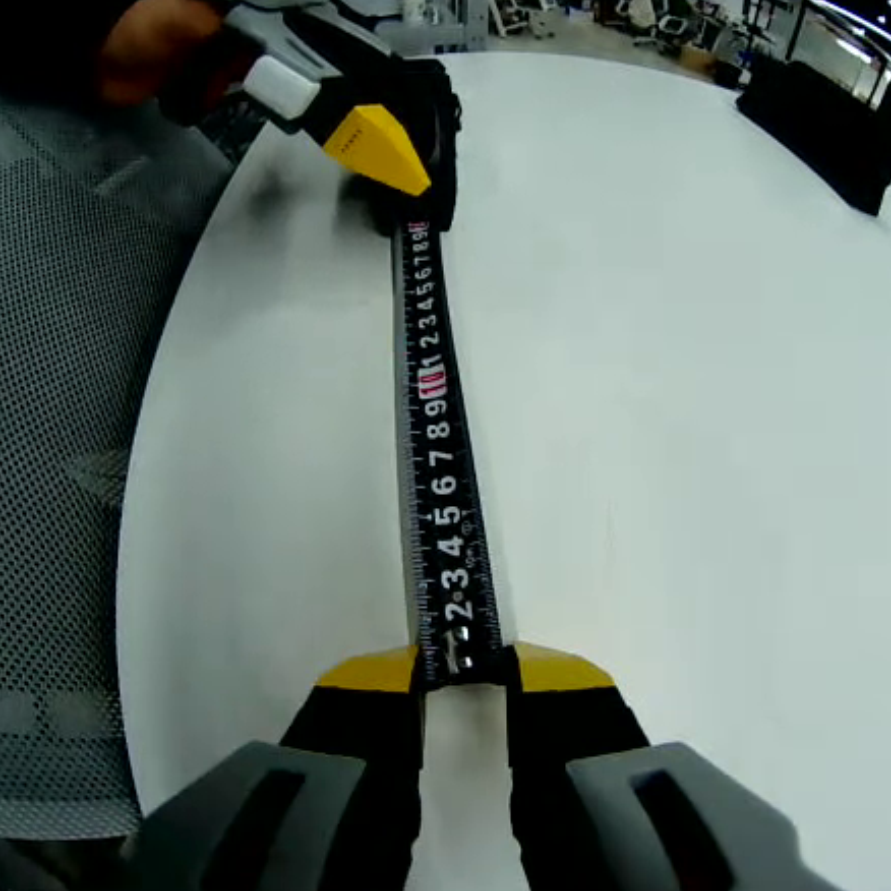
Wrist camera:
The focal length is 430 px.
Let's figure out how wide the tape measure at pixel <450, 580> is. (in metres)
Around 0.02 m across.

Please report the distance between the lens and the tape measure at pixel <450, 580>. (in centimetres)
That's 12 cm.

